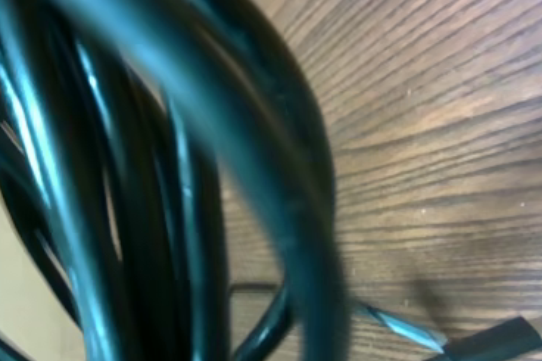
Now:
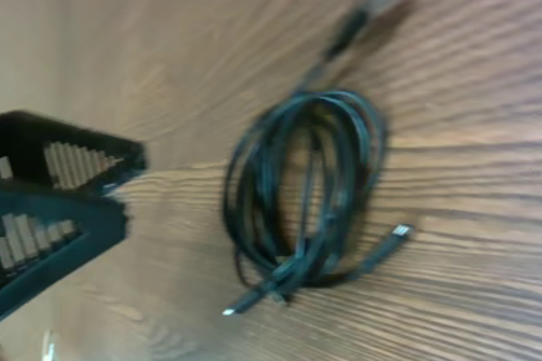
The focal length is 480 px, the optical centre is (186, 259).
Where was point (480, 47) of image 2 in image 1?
[452, 21]
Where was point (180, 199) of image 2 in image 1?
hidden
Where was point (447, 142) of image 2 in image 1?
[431, 124]
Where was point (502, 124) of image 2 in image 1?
[488, 91]
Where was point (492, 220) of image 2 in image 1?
[494, 196]
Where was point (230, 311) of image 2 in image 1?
hidden
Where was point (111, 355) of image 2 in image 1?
out of view
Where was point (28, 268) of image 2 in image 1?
moved
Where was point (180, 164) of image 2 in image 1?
hidden
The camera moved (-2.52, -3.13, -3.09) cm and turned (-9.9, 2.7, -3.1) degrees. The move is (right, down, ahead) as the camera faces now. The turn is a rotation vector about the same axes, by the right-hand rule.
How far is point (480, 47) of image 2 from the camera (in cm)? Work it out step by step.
In image 1: (452, 21)
Lens distortion: small
Without the rotation = (452, 21) rotated by (9.9, -2.7, 3.1) degrees = (465, -69)
Disparity in y = -69 − 47 = -116 px
Pixels from centre = -69 − 259 = -328 px
Depth = (focal length × move down − pixels from centre × move ahead) ÷ disparity = (480 × (-3.13) − (-328) × (-3.09)) ÷ (-116) = (-1502.4 − 1013.52) ÷ (-116) = -2515.92 ÷ (-116) = 21.7 cm
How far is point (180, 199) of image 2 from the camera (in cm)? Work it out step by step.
In image 1: hidden, so can't triangulate
Depth by eye ≈ 48.2 cm
